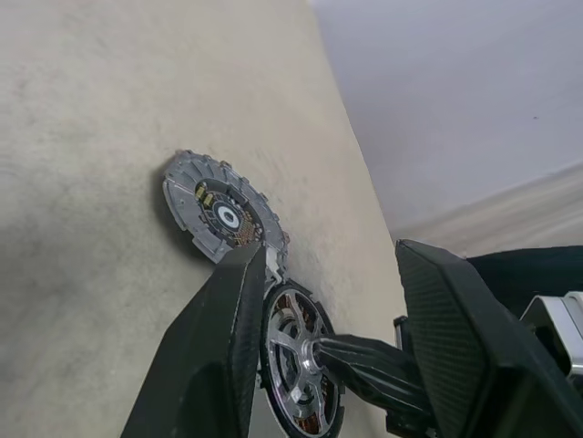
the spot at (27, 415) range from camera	92mm
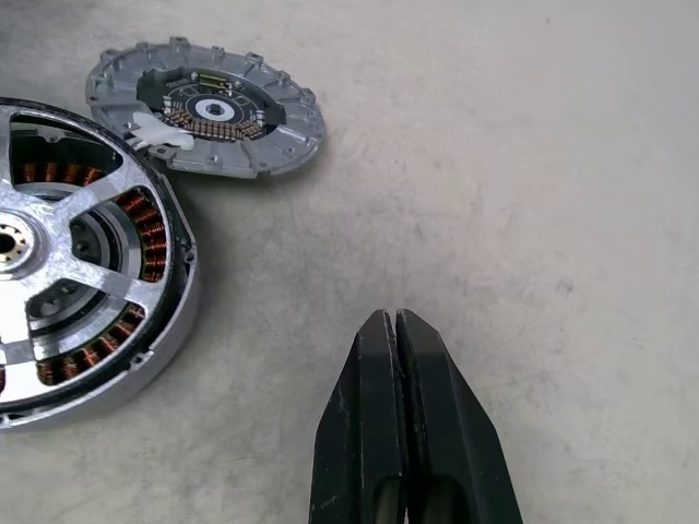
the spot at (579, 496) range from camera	123mm
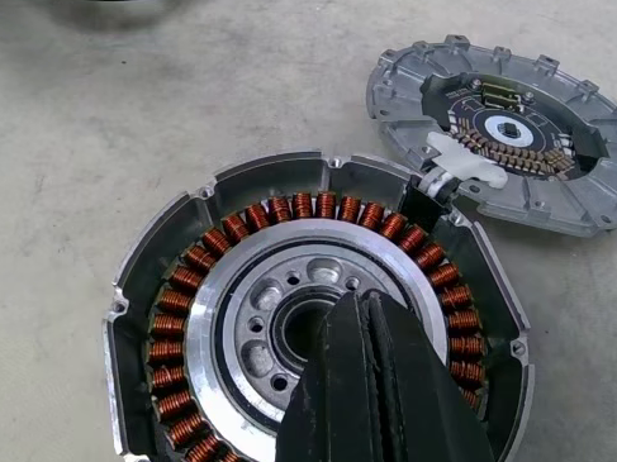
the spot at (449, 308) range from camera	108mm
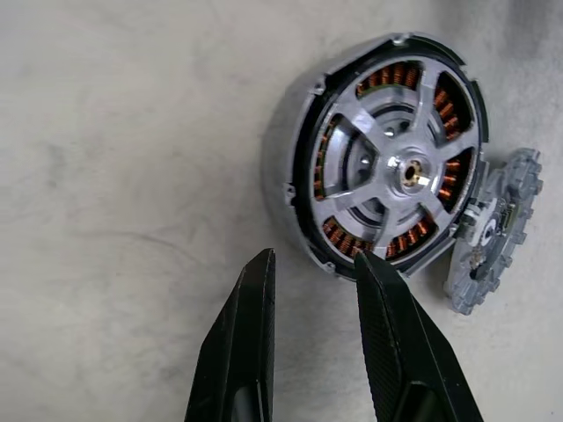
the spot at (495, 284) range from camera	176mm
